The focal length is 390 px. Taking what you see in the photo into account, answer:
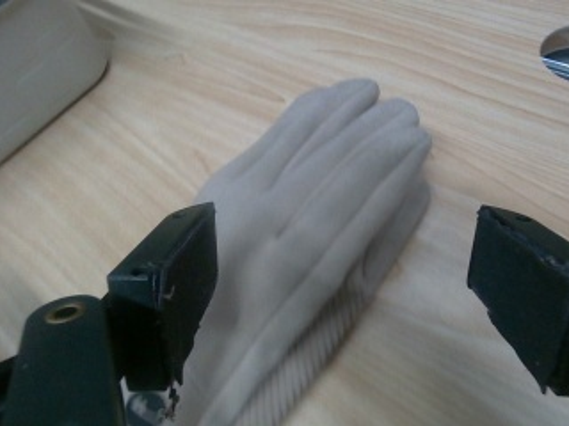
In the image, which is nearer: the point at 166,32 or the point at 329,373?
the point at 329,373

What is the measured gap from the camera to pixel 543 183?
6.86 inches

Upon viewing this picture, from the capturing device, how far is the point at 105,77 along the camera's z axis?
0.297 metres

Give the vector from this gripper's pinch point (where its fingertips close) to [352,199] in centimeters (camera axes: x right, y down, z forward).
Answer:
(1.3, -1.2, 4.5)

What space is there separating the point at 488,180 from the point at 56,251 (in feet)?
0.774

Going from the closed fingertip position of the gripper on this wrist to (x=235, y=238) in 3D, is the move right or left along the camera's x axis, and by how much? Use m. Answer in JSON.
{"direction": "left", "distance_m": 0.034}

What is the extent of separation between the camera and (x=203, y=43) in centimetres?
29.1

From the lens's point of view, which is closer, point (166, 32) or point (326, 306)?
point (326, 306)

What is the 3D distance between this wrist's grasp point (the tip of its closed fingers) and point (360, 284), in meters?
0.058

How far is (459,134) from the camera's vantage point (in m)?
0.199

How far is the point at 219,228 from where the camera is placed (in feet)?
0.529

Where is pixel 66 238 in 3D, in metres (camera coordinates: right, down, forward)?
(-0.125, 0.015, 0.228)

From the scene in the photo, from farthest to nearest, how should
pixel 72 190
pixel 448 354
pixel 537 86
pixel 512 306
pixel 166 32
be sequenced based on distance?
pixel 166 32 > pixel 72 190 > pixel 537 86 > pixel 448 354 > pixel 512 306

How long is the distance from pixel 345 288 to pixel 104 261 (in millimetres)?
135

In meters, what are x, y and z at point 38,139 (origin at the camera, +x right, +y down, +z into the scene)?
(-0.172, -0.052, 0.279)

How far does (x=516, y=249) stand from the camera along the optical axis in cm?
8.0

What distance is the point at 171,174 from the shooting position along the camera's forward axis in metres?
0.233

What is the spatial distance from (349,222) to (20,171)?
23.3cm

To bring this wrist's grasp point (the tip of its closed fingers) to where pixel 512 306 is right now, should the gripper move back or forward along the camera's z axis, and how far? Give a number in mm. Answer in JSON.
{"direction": "back", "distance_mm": 30}

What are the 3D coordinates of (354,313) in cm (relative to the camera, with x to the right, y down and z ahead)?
(3.0, 4.3, 16.4)

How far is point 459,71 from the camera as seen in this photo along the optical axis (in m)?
0.220

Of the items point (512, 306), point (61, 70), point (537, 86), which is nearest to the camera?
point (512, 306)

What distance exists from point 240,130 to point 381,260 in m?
0.121

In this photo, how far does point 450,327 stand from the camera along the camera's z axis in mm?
155

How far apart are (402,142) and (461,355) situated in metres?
0.091

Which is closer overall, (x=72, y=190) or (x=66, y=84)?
(x=72, y=190)
